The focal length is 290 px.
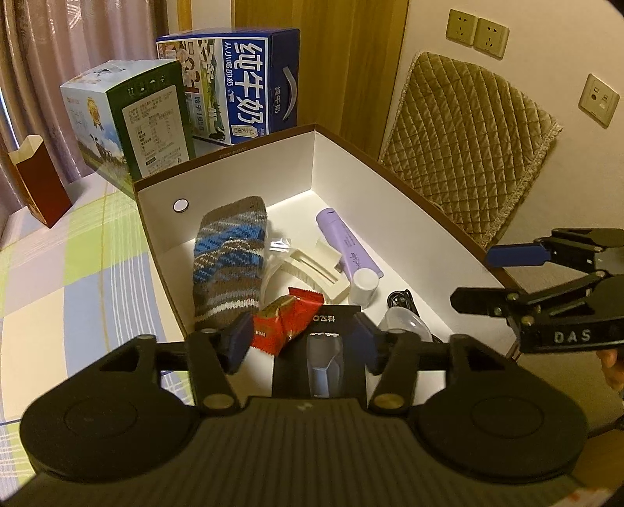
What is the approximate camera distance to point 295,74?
428 mm

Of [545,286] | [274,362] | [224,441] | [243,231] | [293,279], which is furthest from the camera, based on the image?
[545,286]

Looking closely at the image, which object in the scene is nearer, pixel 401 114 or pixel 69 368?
pixel 69 368

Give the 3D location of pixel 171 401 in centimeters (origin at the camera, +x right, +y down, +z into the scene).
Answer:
(-3.1, 3.6, 5.5)

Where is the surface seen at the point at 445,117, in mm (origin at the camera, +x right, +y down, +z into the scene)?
(349, -322, 611)

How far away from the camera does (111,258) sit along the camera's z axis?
342 millimetres

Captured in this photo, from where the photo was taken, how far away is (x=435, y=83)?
0.589 metres

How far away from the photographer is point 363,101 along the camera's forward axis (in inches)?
29.38

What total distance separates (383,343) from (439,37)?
807 millimetres

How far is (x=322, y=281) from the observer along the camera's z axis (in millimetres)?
307

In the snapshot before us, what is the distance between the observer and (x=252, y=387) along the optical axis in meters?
0.252

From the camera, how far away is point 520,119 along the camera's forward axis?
0.444 m

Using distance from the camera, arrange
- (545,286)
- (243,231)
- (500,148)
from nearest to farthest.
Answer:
1. (243,231)
2. (500,148)
3. (545,286)

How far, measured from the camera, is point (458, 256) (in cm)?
25.2

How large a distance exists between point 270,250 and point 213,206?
0.107 meters

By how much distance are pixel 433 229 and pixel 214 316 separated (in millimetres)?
226

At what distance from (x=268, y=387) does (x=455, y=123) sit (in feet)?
2.237

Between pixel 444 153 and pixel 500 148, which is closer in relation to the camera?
pixel 500 148

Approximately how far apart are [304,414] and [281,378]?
180 mm

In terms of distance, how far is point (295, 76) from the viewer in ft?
1.414

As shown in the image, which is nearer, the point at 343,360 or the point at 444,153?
the point at 343,360

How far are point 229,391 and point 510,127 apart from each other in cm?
68.6

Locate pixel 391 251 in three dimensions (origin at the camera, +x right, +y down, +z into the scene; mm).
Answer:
(105, 5, 341)
